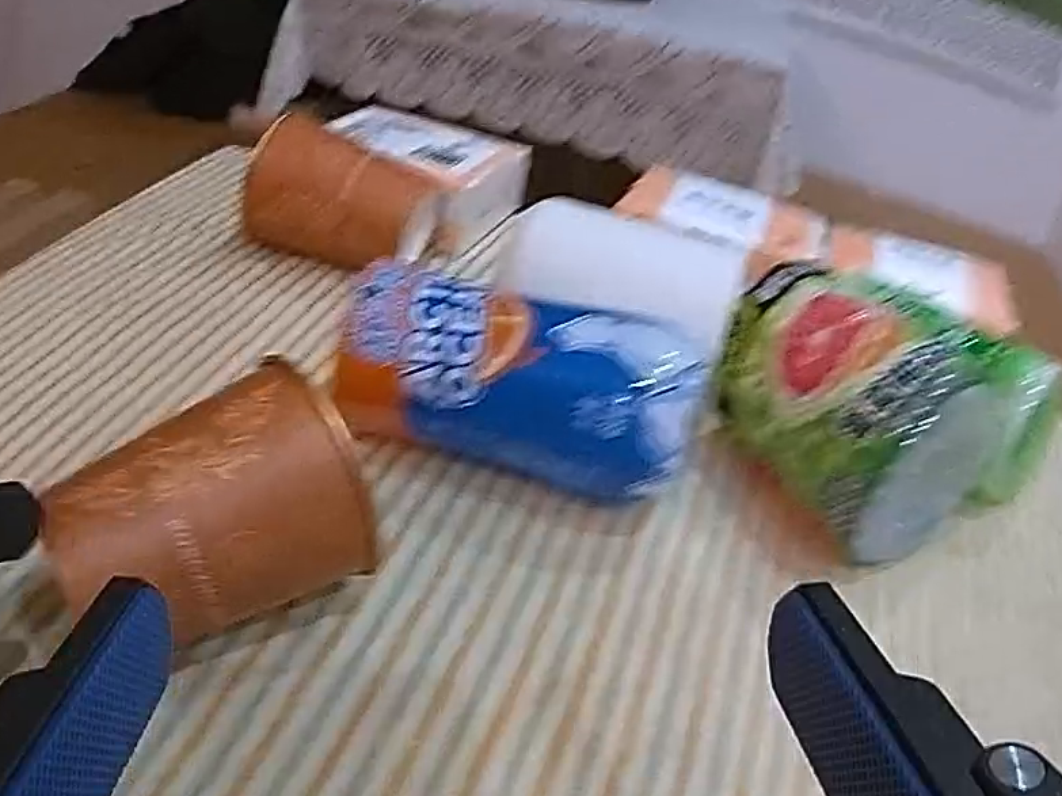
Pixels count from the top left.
Prompt: For the white roll and the orange paper cup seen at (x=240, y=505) to be equally far from the camera by moving only the white roll, should the white roll go away from the camera or toward the camera?
Response: toward the camera

Prompt: To wedge a folded napkin into the gap between the orange paper cup and the white roll, which side of the white roll should it go against, from the camera's view: right or left?
Response: left

Prompt: Suppose the robot is aiming for the white roll but is positioned above the orange paper cup by mistake. To fix this, should it move right or left?
Response: right

Prompt: Looking from the bottom of the picture upward, is the orange paper cup seen later than the white roll?
Response: no

Prompt: In a depth map where nearer surfaces are rendered brighter, which of the orange paper cup or the white roll would appear darker?
Response: the white roll

